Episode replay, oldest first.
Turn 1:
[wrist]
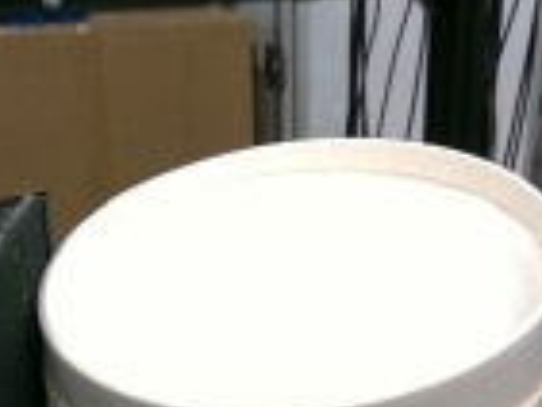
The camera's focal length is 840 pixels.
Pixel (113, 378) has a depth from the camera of 8 cm.
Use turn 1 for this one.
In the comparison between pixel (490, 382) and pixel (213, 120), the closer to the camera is pixel (490, 382).
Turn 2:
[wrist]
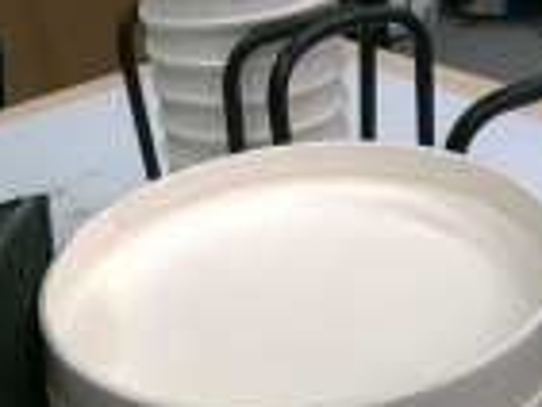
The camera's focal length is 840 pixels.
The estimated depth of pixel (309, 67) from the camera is 32 cm.
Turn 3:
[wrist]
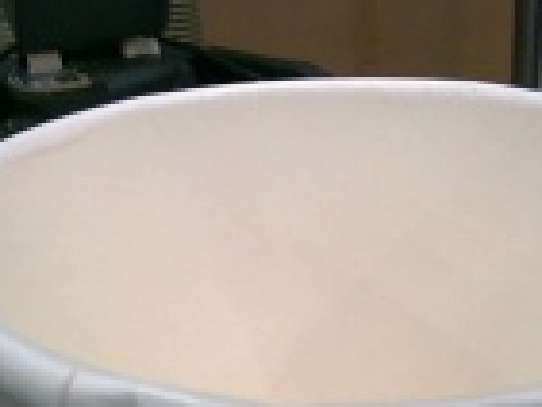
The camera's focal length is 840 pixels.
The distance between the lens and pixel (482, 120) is 10 cm.
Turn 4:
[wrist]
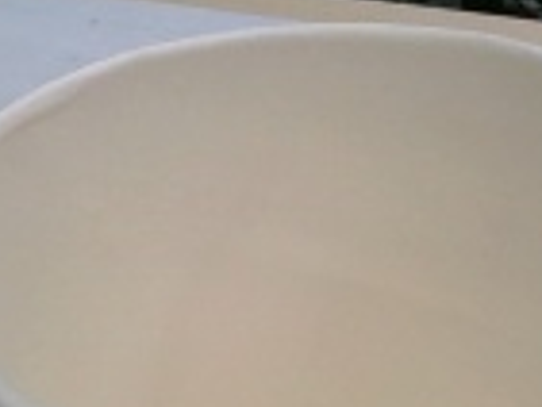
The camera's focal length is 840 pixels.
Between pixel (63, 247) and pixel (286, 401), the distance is 3 cm.
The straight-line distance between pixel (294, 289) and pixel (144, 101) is 3 cm.
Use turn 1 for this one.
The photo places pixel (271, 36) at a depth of 198 cm.
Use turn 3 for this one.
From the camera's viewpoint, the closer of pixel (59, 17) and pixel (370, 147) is pixel (370, 147).
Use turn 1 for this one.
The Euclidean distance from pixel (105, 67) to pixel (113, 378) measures 173 cm.
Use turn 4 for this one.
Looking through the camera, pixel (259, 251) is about 10 cm away.
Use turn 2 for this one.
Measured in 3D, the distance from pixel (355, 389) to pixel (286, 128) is 20 cm.
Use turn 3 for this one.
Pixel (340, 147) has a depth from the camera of 10 cm.
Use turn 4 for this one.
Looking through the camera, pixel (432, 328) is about 10 cm away.
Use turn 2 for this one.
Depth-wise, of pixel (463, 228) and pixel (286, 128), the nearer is pixel (463, 228).
